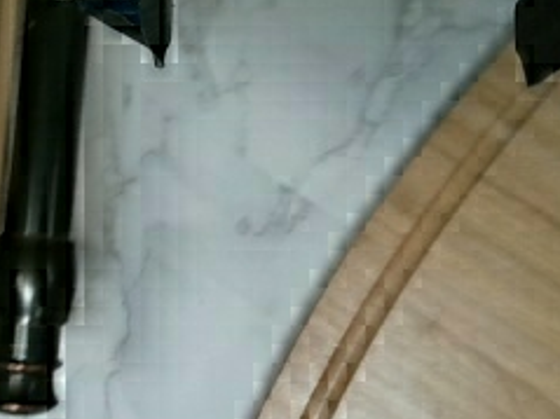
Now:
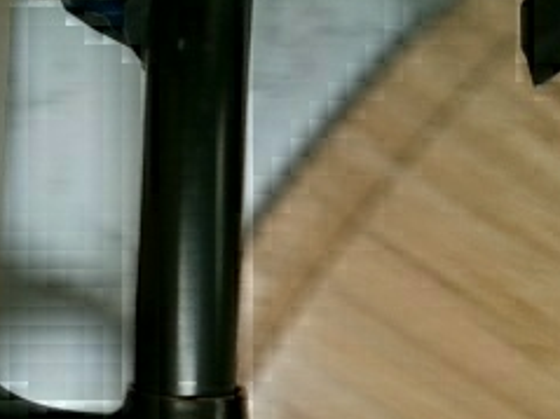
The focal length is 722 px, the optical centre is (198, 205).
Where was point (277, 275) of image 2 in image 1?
[416, 216]
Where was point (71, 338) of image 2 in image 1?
[256, 264]
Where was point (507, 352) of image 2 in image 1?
out of view
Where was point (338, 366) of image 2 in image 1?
[467, 290]
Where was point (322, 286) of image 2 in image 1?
[453, 226]
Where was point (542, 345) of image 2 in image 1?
out of view
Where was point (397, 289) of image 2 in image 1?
[519, 230]
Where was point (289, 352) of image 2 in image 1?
[425, 277]
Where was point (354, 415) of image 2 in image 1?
[481, 330]
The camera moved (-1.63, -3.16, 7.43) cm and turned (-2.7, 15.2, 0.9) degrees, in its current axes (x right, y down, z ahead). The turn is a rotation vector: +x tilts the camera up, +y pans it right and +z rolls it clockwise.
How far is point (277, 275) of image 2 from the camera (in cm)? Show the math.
In image 1: (416, 216)
Lens distortion: small
Without the rotation = (416, 216) rotated by (2.7, -15.2, -0.9) degrees = (218, 180)
Shift in y = 180 - 275 = -95 px
Pixels from centre = 180 - 205 = -25 px
Depth = (focal length × move down - pixels from centre × move ahead) / shift = (722 × (-3.16) - (-25) × 7.43) / (-95) = (-2281.52 - (-185.75)) / (-95) = -2095.77 / (-95) = 22.1 cm
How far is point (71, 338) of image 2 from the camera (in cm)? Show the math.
In image 1: (256, 264)
Lens distortion: small
Without the rotation = (256, 264) rotated by (2.7, -15.2, -0.9) degrees = (64, 231)
Shift in y = 231 - 338 = -107 px
Pixels from centre = 231 - 205 = 26 px
Depth = (focal length × move down - pixels from centre × move ahead) / shift = (722 × (-3.16) - 26 × 7.43) / (-107) = (-2281.52 - 193.18) / (-107) = -2474.7 / (-107) = 23.1 cm
